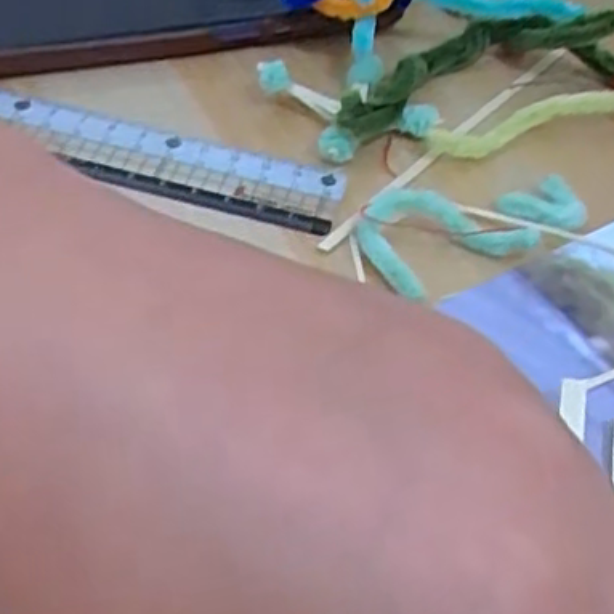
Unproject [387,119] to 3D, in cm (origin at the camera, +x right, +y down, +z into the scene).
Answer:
(2.6, -6.0, 30.7)

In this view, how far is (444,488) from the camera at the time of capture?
11.3 centimetres

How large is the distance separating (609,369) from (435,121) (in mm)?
108

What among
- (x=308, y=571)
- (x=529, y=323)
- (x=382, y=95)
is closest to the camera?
(x=308, y=571)

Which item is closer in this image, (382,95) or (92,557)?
(92,557)

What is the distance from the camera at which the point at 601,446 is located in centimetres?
22.8

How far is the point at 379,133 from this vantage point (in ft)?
1.007

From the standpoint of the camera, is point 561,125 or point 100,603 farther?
point 561,125

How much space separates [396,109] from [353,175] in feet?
0.089

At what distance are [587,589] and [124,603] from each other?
5.9 centimetres

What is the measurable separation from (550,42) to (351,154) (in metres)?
0.092

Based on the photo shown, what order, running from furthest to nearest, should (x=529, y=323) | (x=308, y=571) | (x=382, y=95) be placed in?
(x=382, y=95) > (x=529, y=323) > (x=308, y=571)

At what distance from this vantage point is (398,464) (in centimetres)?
11.3

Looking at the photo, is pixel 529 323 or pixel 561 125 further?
pixel 561 125

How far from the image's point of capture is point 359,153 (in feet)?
0.996

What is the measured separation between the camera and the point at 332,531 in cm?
11.0

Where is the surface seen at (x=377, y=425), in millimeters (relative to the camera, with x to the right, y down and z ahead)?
(9, 15, 115)

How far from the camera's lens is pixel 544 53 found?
1.156 ft

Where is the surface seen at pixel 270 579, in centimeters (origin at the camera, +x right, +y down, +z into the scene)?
(-0.4, 3.2, 10.9)

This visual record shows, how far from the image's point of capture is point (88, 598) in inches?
4.52

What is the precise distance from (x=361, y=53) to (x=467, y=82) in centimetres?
5.0

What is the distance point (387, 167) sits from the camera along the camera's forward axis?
0.300m
